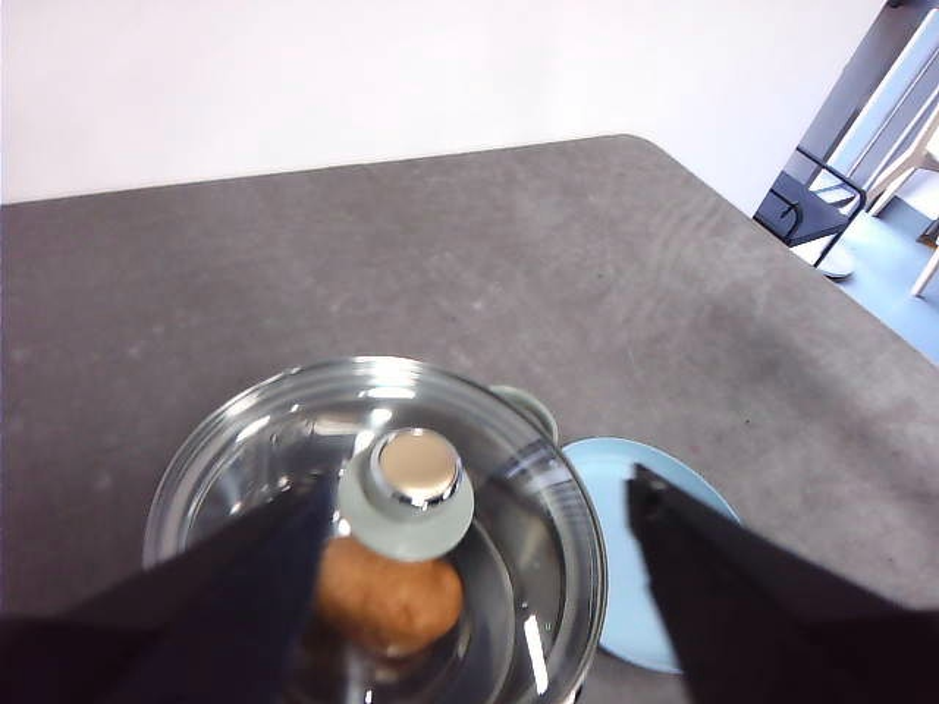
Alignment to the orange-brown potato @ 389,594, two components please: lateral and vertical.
2.0 inches left, then 7.3 inches down
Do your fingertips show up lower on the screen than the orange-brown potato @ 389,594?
no
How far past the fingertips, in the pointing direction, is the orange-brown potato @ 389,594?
7.8 inches
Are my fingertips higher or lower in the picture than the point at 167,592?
higher
